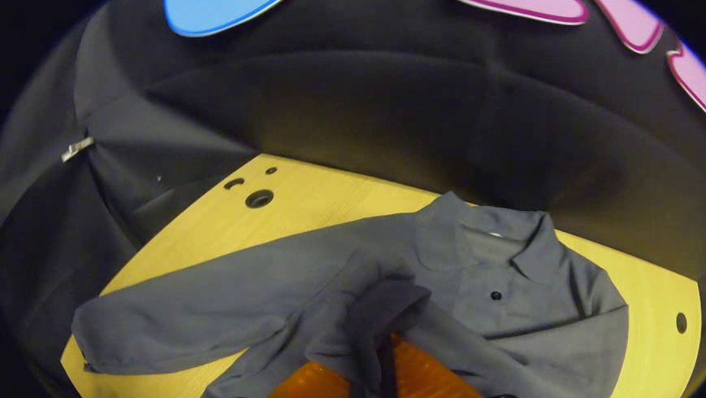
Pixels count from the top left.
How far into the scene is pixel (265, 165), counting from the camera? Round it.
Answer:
23 inches
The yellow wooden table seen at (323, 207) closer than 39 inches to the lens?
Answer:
Yep
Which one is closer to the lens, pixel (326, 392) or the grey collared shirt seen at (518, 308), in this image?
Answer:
Pixel (326, 392)
